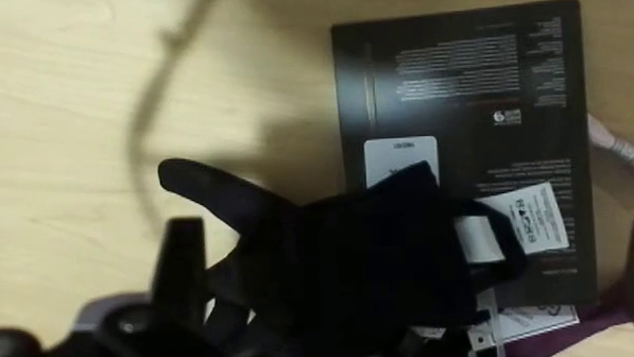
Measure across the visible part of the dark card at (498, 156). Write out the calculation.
True size ≈ 12.7 cm
Edges: (345, 168), (589, 150)
Size in pixels = √((589 - 345)² + (168 - 150)²) = 245 px
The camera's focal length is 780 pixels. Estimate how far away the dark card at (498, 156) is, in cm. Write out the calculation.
Depth = focal length · true size / size in pixels = 780 · 12.7 / 245 = 40.4 cm
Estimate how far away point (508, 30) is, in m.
0.399
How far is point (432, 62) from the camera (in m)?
0.409
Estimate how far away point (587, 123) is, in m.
0.401
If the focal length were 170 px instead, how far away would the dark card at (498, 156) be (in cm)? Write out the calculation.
Depth = focal length · true size / size in pixels = 170 · 12.7 / 245 = 8.8 cm
